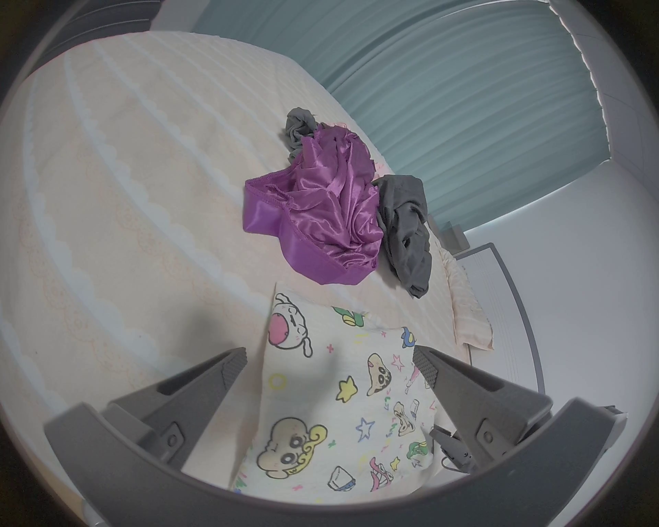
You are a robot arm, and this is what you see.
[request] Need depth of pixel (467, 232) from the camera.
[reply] 1.49 m
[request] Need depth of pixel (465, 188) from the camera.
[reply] 1.25 m
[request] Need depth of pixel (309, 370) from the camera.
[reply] 0.12 m
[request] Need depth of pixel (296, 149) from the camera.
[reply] 0.25 m
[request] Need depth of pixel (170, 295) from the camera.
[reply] 0.10 m
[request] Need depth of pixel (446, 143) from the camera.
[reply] 1.05 m
